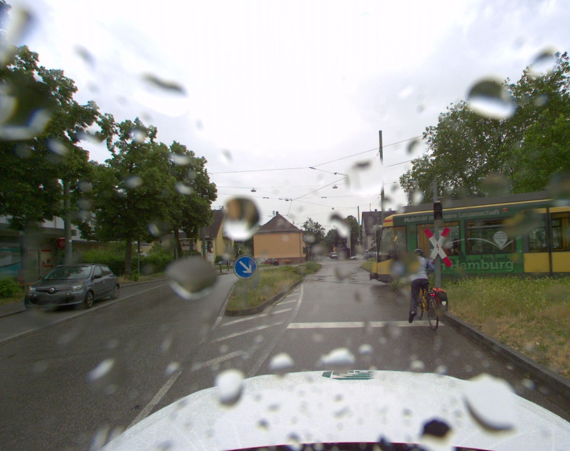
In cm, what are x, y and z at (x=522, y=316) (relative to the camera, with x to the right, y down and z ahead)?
(462, 173, 523)

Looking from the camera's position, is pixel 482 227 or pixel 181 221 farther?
pixel 181 221

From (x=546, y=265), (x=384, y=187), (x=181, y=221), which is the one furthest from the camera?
(x=181, y=221)

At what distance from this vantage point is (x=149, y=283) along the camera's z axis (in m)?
22.7

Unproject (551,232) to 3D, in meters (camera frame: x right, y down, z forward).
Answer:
(8.69, 0.18, 8.80)

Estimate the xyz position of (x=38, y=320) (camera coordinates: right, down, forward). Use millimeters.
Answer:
(-6985, 2791, 10517)

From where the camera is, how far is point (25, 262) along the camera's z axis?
24453 mm

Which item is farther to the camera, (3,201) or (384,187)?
(384,187)

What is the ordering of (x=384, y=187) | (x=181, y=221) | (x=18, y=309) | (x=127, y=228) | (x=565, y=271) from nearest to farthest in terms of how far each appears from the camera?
1. (x=565, y=271)
2. (x=18, y=309)
3. (x=127, y=228)
4. (x=384, y=187)
5. (x=181, y=221)

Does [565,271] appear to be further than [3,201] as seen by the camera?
No

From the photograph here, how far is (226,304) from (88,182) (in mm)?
19223

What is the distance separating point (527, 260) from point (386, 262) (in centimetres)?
506

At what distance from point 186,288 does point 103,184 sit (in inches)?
643

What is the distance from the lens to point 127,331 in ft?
25.0

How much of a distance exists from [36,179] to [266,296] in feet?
43.6

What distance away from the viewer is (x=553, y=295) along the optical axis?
6.08 meters

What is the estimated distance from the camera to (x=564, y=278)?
281 inches

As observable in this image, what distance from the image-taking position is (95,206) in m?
25.2

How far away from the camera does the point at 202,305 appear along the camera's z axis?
870cm

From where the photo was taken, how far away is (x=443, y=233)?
9.07 metres

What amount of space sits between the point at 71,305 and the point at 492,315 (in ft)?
42.3

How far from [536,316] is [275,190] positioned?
22.8ft

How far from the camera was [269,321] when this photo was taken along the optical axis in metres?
8.78
